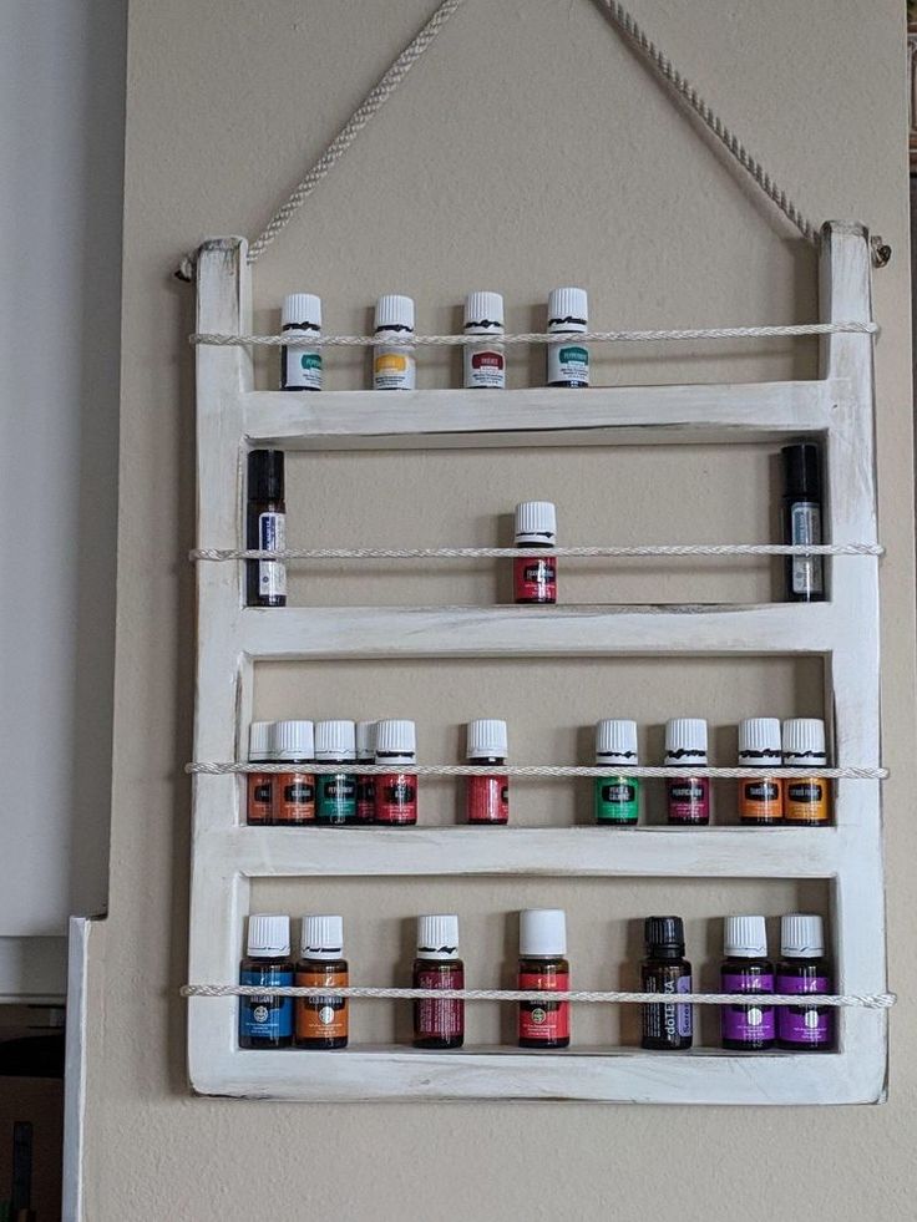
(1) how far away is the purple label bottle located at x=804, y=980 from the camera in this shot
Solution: Looks like 111.4 centimeters.
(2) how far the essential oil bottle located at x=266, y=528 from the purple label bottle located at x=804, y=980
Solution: The distance is about 37.6 centimeters.
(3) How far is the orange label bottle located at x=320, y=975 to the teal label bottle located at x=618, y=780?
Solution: Close to 18.9 centimeters.
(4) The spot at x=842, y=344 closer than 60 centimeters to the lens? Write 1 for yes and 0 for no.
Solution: 0
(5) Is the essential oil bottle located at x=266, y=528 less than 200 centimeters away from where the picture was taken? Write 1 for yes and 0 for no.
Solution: 1
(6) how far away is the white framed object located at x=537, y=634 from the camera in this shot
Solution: Roughly 113.8 centimeters from the viewpoint.
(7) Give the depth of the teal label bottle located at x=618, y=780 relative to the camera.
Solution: Its depth is about 113.5 centimeters.
